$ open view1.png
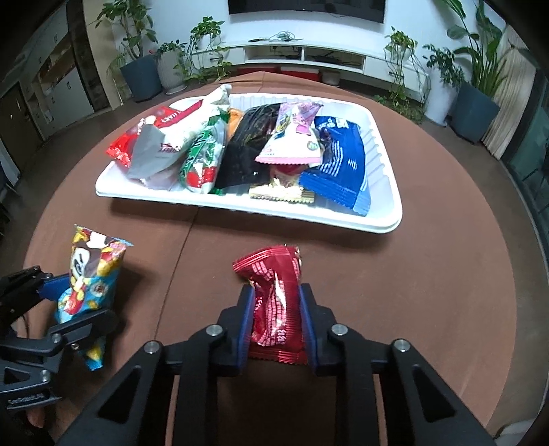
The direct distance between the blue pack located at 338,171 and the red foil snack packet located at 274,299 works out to 10.1 cm.
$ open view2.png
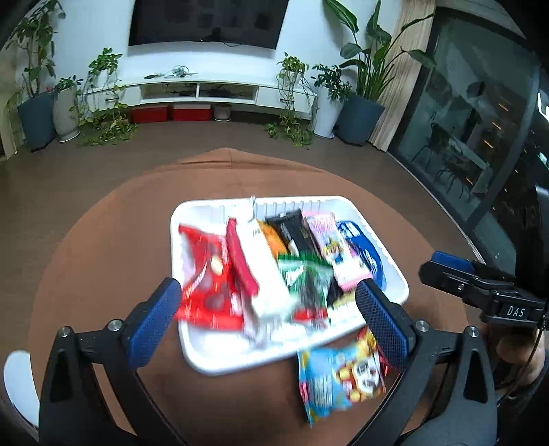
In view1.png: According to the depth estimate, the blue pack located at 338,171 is 14.6 cm from the camera.
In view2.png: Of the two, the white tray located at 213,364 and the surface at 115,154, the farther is the surface at 115,154.
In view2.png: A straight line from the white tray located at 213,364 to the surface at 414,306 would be 31.0 cm long.
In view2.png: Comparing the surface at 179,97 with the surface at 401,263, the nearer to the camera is the surface at 401,263.
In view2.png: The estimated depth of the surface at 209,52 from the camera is 150.7 cm.
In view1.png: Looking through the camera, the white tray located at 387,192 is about 13.3 cm away.
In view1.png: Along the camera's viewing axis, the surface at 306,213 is 12.6 cm out.
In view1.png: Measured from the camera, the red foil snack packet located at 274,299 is 10.8 cm away.
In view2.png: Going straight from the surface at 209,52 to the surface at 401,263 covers 226.0 cm.
